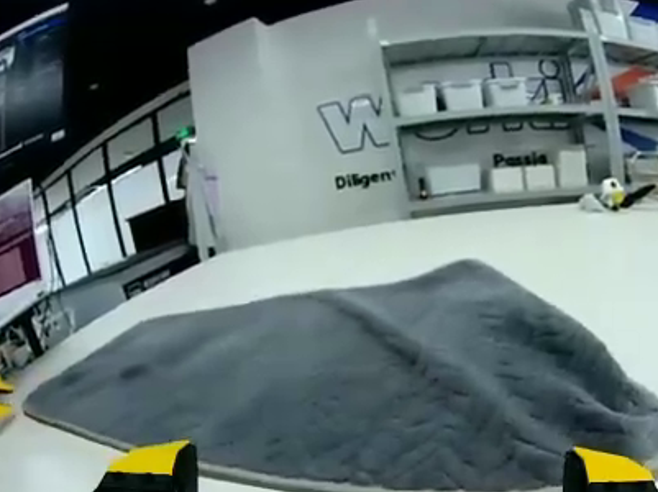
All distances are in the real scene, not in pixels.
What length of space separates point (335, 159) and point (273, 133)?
0.572 metres

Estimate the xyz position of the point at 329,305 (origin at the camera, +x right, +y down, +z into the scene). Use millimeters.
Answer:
(0, 79, 454)

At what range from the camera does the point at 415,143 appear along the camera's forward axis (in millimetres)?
2628

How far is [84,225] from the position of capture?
4405mm

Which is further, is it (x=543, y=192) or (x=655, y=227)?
(x=543, y=192)

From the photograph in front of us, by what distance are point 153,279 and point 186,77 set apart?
7.648 ft

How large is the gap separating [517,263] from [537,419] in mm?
364

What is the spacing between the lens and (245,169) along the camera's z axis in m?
2.855

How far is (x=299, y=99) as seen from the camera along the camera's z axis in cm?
278.0

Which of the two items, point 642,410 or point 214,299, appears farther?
point 214,299

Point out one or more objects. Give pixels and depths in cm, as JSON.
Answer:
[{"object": "grey towel", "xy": [370, 368], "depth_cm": 27.6}]

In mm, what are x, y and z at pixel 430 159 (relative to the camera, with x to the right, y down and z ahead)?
(786, -701, 2624)

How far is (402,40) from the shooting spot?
1.960 m

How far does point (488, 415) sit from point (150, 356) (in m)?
0.413

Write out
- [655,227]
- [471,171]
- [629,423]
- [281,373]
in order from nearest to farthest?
[629,423] → [281,373] → [655,227] → [471,171]

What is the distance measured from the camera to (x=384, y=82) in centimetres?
202.9

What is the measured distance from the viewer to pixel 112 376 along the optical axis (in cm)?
36.2

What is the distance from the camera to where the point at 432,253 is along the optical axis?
63.5 cm
